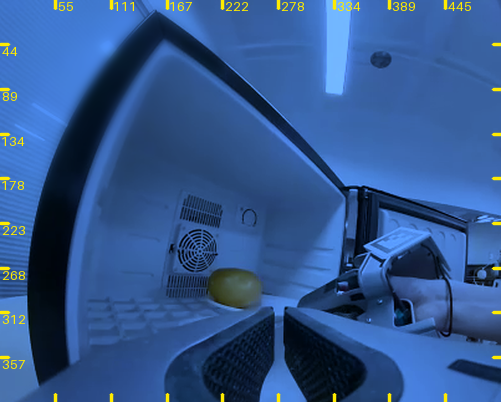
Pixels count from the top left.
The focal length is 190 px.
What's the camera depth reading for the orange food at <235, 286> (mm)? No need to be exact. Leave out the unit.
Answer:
256
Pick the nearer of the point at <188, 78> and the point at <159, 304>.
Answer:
point at <188, 78>
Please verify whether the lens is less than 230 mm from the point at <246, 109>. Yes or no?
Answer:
yes
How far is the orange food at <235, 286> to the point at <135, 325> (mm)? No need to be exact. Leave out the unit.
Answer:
139
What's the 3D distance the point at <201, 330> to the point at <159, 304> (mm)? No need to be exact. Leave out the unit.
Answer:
226
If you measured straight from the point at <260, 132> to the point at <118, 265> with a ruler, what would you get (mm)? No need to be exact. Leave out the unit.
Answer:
267
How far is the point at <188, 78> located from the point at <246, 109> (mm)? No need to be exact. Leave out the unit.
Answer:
57
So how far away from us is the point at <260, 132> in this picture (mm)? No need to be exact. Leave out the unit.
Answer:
190
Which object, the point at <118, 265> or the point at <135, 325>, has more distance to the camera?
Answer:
point at <118, 265>
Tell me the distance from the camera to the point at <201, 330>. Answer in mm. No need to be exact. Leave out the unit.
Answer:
74
